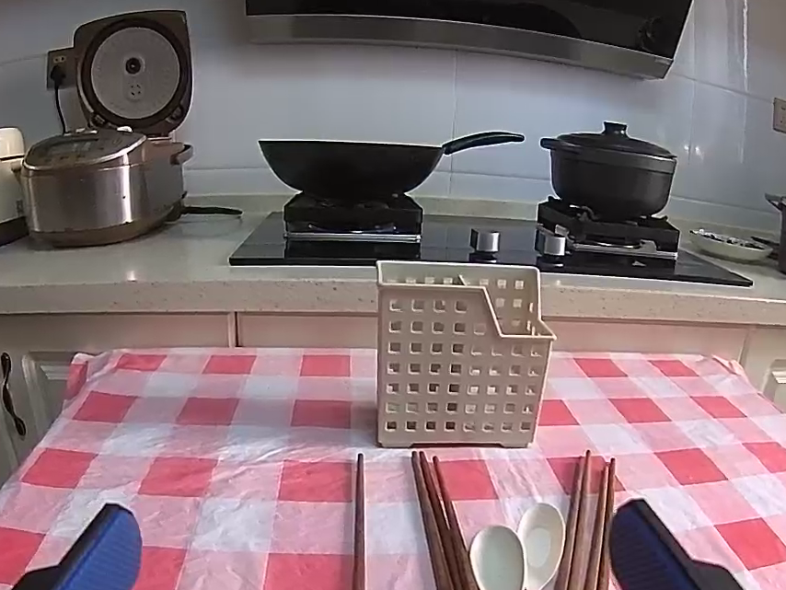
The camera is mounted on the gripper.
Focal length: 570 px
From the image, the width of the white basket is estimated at 144 mm.
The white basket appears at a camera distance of 455 mm.
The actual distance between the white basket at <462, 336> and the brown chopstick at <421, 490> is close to 126 mm.
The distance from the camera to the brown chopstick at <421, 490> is 429 mm.
